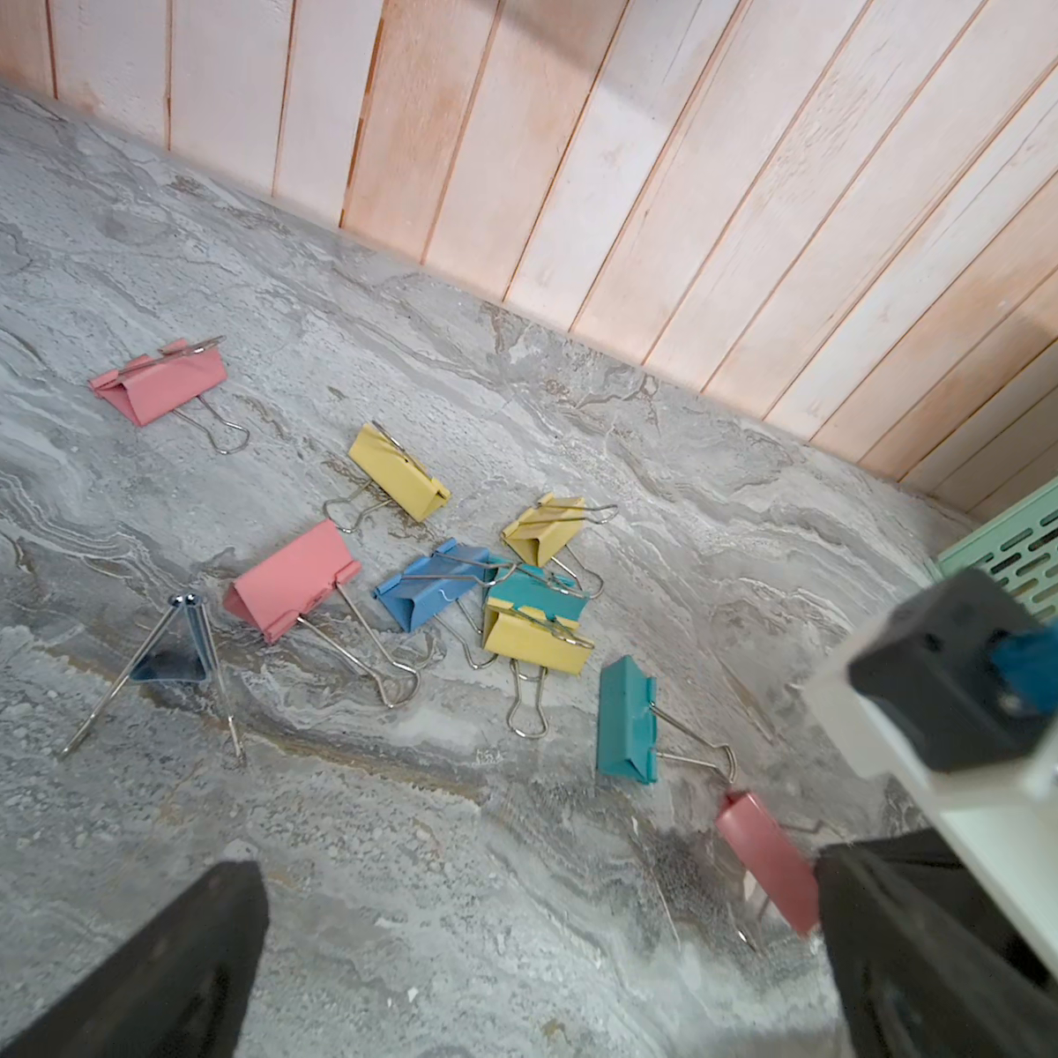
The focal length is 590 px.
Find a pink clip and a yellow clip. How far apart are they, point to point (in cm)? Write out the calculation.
Pink clip: pixel (289, 582), depth ≈ 23.6 cm
Yellow clip: pixel (377, 453), depth ≈ 29.8 cm
Offset across the image ≈ 5.9 cm
Depth offset = 29.8 − 23.6 = 6.2 cm
Total distance = √(offset across the image² + depth offset²) = √(5.9² + 6.2²) = 8.6 cm
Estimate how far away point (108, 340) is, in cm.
27.9
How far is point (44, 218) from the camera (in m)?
0.303
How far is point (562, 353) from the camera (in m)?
0.452
